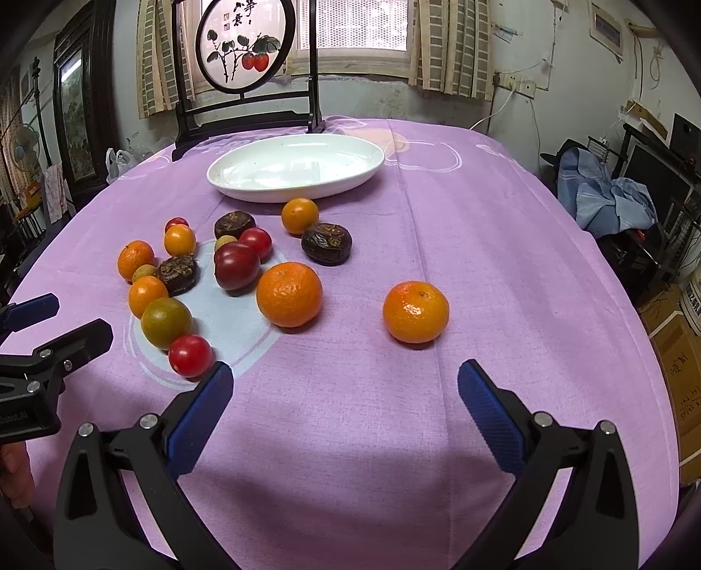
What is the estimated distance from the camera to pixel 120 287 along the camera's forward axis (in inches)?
8.17

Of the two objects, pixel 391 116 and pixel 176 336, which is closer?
pixel 176 336

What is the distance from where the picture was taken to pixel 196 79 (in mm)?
822

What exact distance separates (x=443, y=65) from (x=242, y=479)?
1104 mm

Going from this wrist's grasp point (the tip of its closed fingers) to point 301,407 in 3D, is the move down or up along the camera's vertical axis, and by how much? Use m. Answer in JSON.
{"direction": "down", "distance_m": 0.033}

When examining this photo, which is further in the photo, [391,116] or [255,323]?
[391,116]

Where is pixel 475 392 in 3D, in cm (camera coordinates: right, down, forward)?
(5.0, 4.1, 9.0)

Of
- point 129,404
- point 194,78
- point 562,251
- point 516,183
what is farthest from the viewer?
point 194,78

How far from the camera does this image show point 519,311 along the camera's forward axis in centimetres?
18.7

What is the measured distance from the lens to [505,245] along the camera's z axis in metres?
0.248

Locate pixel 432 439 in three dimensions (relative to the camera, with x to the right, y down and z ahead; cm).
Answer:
(4.7, 8.5, 12.7)

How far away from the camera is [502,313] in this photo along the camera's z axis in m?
0.186

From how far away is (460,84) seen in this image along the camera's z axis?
722 millimetres

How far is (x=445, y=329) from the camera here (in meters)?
0.180

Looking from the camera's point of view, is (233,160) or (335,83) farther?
(335,83)

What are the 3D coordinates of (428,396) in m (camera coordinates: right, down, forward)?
(0.048, 0.065, 0.147)

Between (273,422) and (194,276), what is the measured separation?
14.7 cm

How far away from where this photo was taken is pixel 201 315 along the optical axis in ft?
0.625

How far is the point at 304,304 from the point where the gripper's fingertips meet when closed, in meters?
0.054

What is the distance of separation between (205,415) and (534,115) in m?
1.459

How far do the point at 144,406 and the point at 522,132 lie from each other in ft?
4.817

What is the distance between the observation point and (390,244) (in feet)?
0.816

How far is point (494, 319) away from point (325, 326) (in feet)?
0.417

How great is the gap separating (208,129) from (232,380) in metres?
0.662

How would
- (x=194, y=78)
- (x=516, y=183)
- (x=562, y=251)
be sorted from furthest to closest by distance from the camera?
(x=194, y=78)
(x=516, y=183)
(x=562, y=251)

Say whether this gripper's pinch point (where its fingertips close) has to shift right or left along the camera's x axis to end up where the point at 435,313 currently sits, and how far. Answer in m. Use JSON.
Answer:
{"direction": "right", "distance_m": 0.053}

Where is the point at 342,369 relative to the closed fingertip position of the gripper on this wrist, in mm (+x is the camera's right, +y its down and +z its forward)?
(-4, 15, 33)
